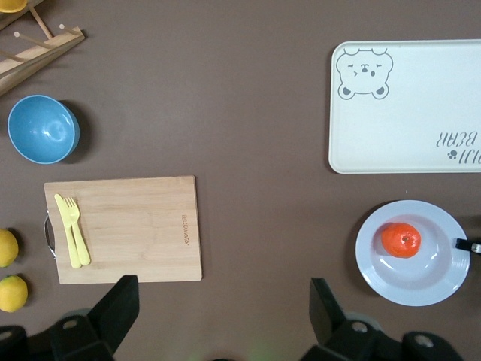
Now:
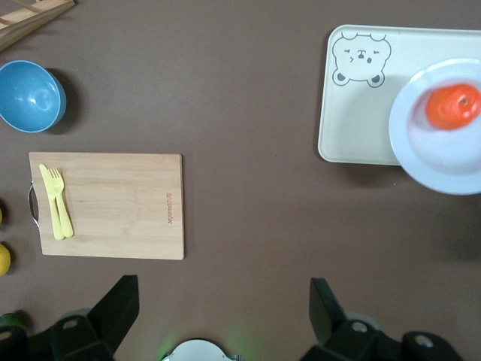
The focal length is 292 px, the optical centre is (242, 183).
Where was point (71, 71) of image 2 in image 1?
[82, 101]
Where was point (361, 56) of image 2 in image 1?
[365, 69]
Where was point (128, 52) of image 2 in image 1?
[138, 80]
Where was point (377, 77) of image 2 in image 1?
[381, 88]
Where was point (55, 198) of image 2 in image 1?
[71, 226]
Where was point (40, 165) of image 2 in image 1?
[56, 195]
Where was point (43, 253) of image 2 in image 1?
[61, 282]
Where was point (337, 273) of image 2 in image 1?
[356, 284]
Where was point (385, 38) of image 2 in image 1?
[386, 52]
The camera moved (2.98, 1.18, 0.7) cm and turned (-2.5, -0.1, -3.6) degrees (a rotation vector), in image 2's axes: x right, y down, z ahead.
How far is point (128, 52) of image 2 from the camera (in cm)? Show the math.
Same point in image 1: (138, 80)
Lens distortion: small
Without the rotation = (138, 80) rotated by (2.5, 0.1, 3.6) degrees = (144, 59)
Parallax in x = 144 - 128 = 16 px
Pixels from centre = 144 - 242 = -98 px
Depth = (focal length * move right - pixels from centre * move ahead) / parallax = (292 * 2.98 - (-98) * 0.7) / 16 = (870.16 - (-68.6)) / 16 = 938.76 / 16 = 58.7 cm
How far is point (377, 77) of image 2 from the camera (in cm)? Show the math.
Same point in image 1: (381, 88)
Lens distortion: small
Without the rotation = (381, 88) rotated by (2.5, 0.1, 3.6) degrees = (390, 83)
Parallax in x = 390 - 377 = 13 px
Pixels from centre = 390 - 242 = 148 px
Depth = (focal length * move right - pixels from centre * move ahead) / parallax = (292 * 2.98 - 148 * 0.7) / 13 = (870.16 - 103.6) / 13 = 766.56 / 13 = 59.0 cm
